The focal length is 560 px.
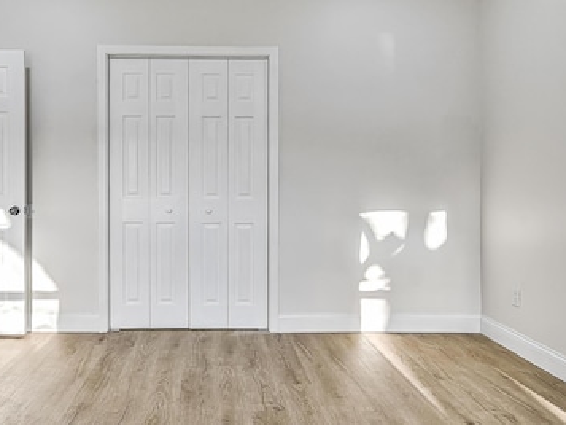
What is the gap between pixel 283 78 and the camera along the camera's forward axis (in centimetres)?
412

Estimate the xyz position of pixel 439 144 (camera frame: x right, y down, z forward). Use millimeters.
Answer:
(1154, -516, 4266)

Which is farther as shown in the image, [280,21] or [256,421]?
[280,21]

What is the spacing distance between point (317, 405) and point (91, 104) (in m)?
2.59

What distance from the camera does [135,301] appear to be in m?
4.15

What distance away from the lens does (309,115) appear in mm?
4150

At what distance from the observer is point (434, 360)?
146 inches

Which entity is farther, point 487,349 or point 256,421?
point 487,349

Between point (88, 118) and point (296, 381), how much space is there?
2.34 metres

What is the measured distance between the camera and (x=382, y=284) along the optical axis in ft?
14.1

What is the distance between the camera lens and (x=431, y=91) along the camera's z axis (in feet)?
13.9

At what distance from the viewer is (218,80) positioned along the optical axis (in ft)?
13.5

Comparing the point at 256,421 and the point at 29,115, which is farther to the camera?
the point at 29,115

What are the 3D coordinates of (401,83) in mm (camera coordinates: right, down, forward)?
(870, -963, 4210)

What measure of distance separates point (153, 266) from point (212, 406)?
1.55m

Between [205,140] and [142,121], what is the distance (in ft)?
1.63

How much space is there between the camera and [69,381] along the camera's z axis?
313 centimetres

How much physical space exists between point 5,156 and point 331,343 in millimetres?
2650

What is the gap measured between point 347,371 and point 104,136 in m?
2.34

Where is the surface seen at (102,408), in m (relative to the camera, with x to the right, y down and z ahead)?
(-0.92, 0.99, 2.80)

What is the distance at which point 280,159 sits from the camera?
415 cm
